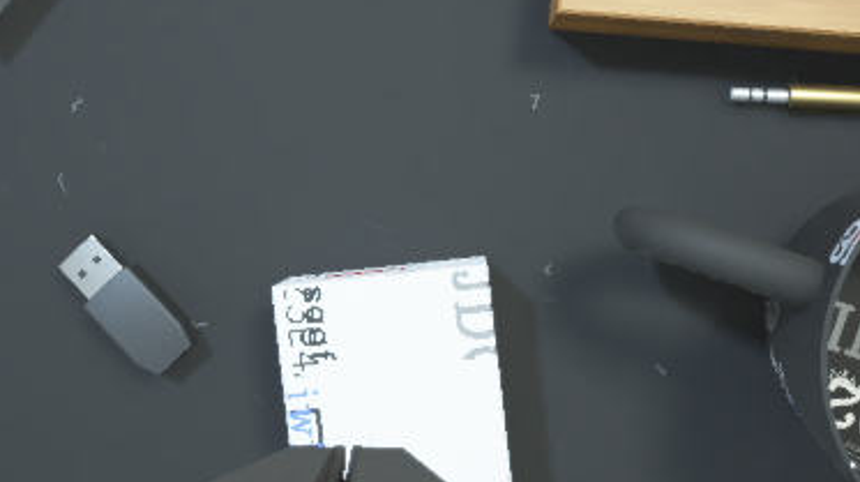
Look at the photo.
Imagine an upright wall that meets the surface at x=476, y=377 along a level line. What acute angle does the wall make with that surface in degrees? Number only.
90
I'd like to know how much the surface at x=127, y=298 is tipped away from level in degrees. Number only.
0
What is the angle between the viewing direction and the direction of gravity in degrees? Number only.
4
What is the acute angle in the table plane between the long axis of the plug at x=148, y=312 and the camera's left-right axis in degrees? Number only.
47
